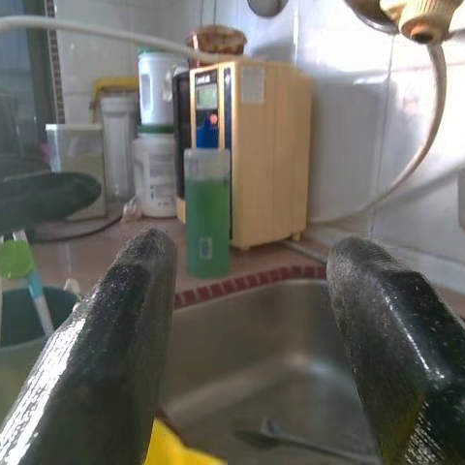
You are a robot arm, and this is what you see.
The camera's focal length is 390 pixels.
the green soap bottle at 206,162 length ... 0.205 m
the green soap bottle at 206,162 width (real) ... 0.059 m
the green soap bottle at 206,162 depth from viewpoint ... 0.495 m
